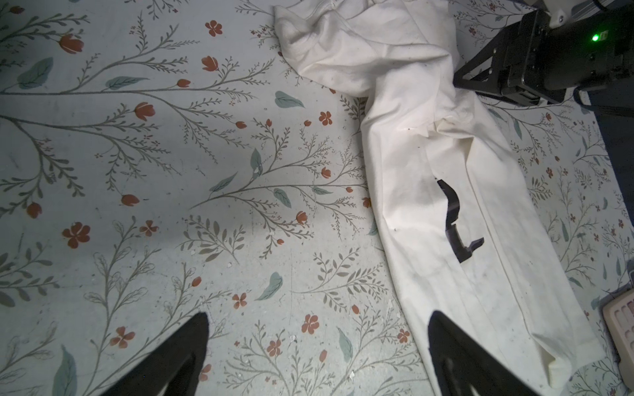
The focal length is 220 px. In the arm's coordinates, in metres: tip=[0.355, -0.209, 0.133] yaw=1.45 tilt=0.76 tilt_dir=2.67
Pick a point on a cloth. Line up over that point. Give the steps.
Cloth: pixel (379, 51)
Spot straight below the gripper: (275, 289)
Offset right in the picture ≈ 0.120 m
Offset up in the picture ≈ 0.263 m
Picture right, in the arm's axes = (cos(yaw), sin(yaw)) = (cos(1.45), sin(1.45)) = (0.121, 0.993)
Picture up, in the arm's axes = (-sin(yaw), cos(yaw)) = (-0.993, 0.121)
Move = offset right × picture right + offset up × picture up = 0.120 × (0.121, 0.993) + 0.263 × (-0.993, 0.121) = (-0.247, 0.151) m
Goal = tip + move = (0.355, -0.209) + (-0.247, 0.151) = (0.108, -0.058) m
Length of the move = √((-0.247)² + 0.151²) = 0.289 m
Lined up before moving (within 0.02 m)? 0.289 ≥ 0.02, so no
